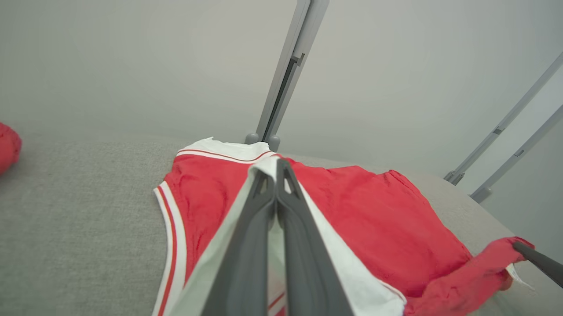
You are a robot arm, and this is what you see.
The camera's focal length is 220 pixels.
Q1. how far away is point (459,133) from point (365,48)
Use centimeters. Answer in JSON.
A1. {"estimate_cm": 66.0}

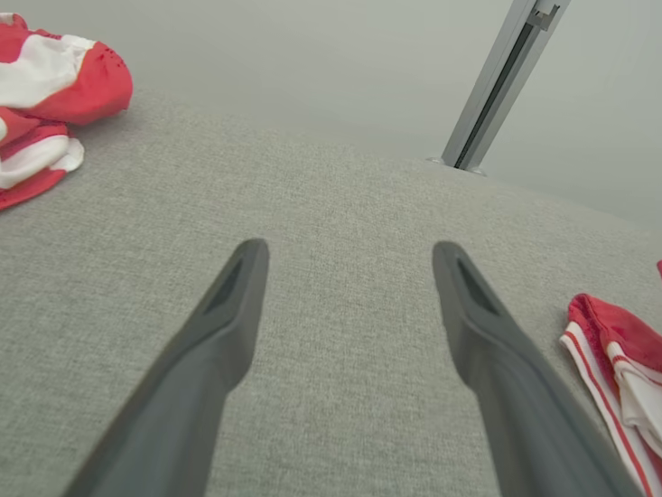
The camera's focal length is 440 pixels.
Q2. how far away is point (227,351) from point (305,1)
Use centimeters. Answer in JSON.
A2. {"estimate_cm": 61.5}

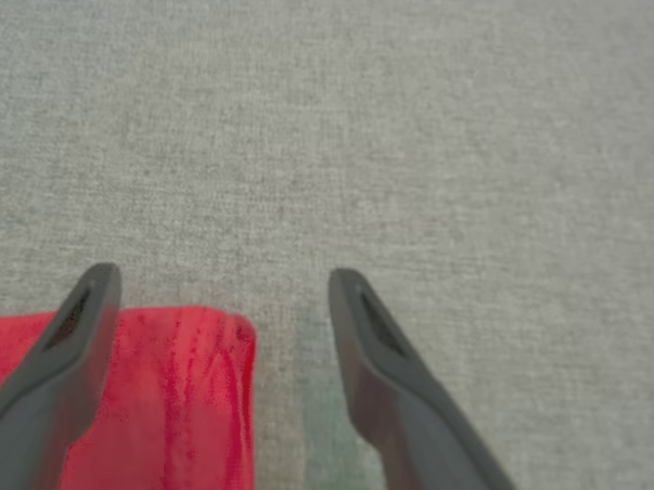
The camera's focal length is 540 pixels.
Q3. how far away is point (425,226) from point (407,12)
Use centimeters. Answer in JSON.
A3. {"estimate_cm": 8.4}

